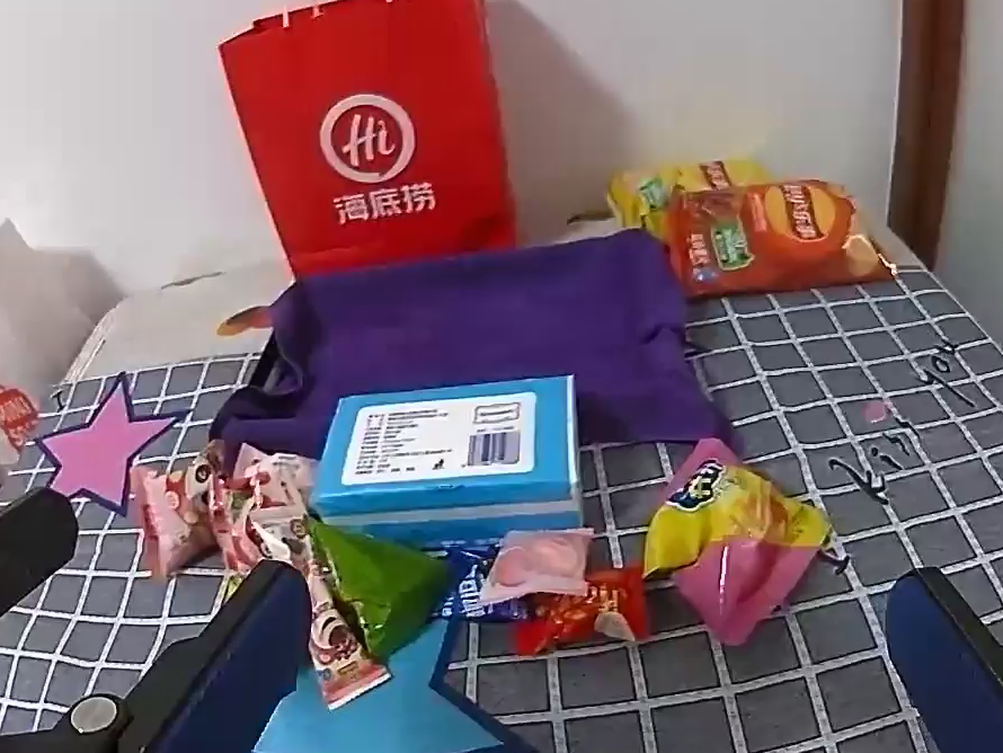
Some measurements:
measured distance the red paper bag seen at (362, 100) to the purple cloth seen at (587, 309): 264 millimeters
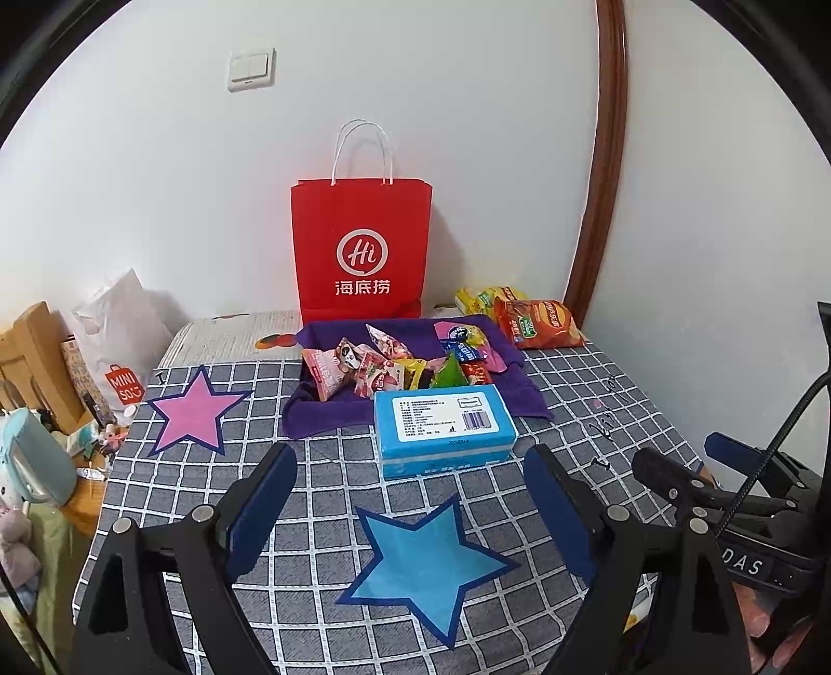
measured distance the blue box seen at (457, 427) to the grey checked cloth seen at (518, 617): 217 millimeters
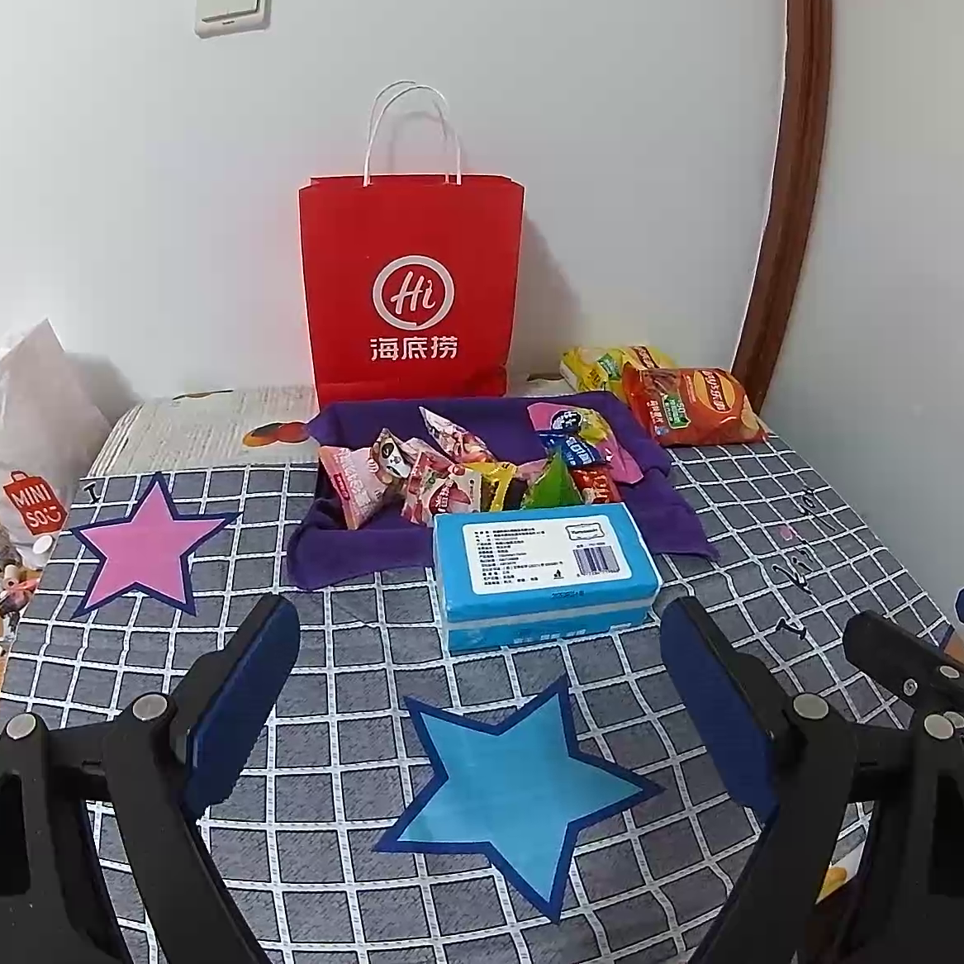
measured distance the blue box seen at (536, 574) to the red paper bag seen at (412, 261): 331 millimeters
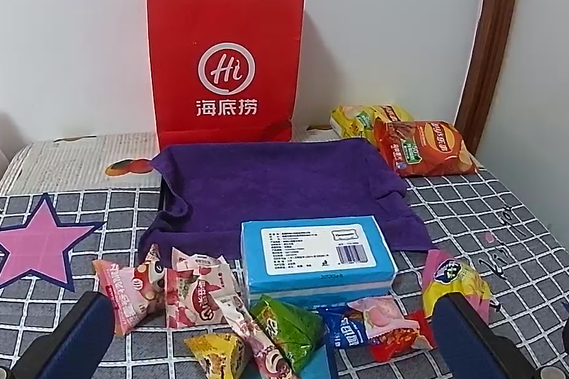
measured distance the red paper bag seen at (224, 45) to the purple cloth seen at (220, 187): 209 millimeters
